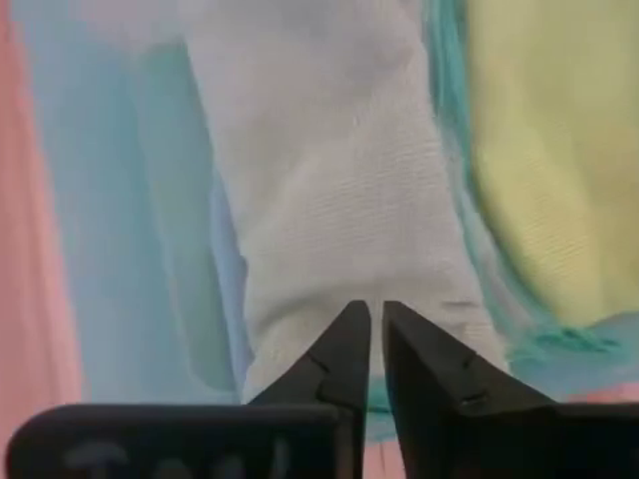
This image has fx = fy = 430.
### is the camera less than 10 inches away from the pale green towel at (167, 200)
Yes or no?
yes

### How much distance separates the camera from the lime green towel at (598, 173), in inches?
7.2

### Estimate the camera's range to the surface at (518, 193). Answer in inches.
7.1

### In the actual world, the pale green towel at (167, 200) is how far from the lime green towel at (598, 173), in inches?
7.4

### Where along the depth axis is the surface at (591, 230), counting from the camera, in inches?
7.1

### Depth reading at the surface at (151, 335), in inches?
7.4

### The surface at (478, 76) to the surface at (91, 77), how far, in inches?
6.7

